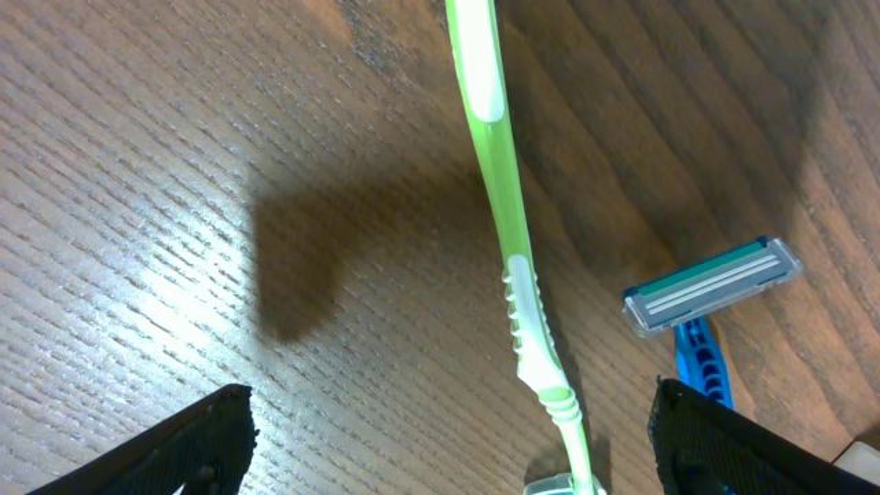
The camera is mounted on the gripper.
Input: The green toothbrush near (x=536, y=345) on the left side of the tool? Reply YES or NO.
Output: NO
